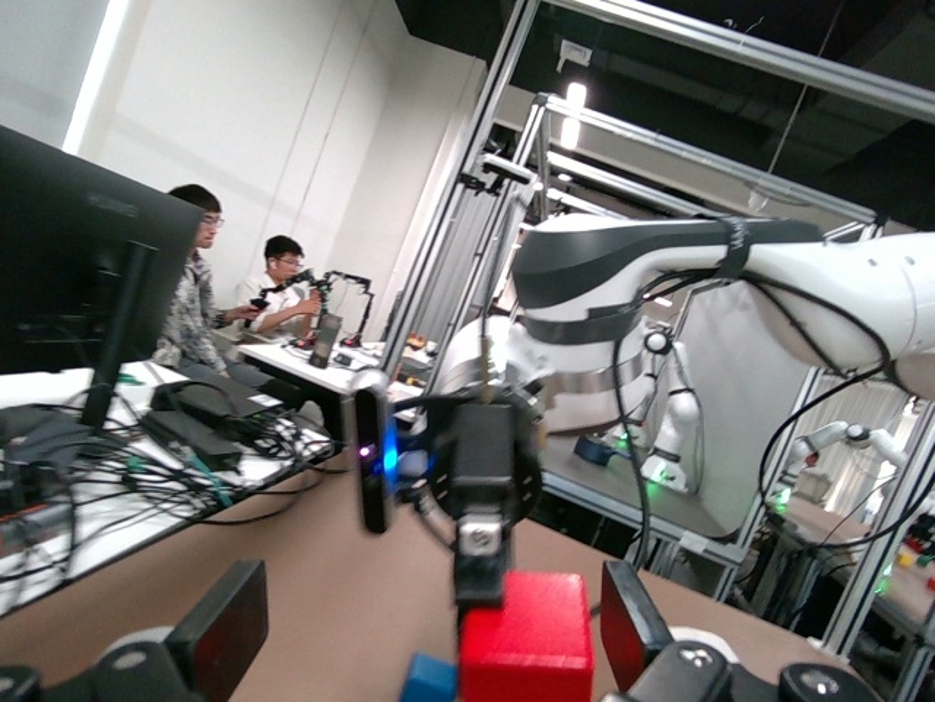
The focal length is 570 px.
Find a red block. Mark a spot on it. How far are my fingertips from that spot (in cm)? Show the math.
Where the fingertips would meet: at (436, 571), depth ≈ 16.4 cm
Red block: at (528, 650), depth ≈ 26.3 cm
Ahead = object depth - fingertip depth = 26.3 - 16.4 = 9.9 cm
Right of the fingertips ≈ 3.6 cm
Down from the fingertips ≈ 7.4 cm
Total distance = sqrt(ahead^2 + right^2 + down^2) = sqrt(9.9^2 + 3.6^2 + 7.4^2) = 12.9 cm
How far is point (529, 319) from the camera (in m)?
0.544
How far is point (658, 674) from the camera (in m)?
0.099
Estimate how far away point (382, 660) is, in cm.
64.9
